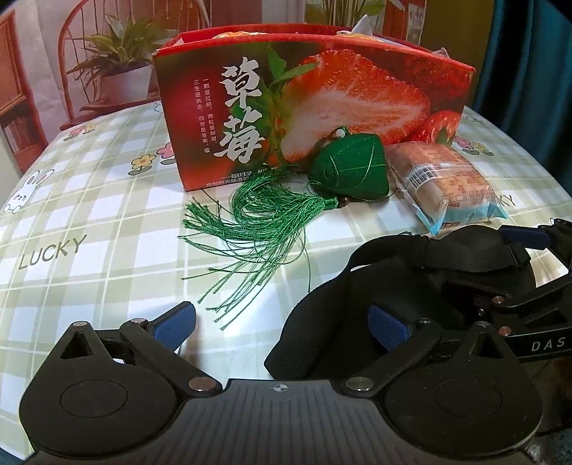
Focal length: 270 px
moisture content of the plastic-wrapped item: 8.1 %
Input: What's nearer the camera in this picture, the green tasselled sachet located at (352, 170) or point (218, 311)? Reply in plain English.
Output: Going with point (218, 311).
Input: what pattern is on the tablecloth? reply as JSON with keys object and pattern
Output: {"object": "tablecloth", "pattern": "checked, with small flower prints"}
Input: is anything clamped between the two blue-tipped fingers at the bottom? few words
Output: no, the blue pads are apart
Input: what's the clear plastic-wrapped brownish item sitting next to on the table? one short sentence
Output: It's next to the green tasselled sachet, in front of the big red box.
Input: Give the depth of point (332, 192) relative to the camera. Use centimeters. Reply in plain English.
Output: Roughly 21.1 centimetres from the viewpoint.
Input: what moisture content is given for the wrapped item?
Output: 8.1 %
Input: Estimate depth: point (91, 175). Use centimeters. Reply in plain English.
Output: That's 25.9 centimetres.
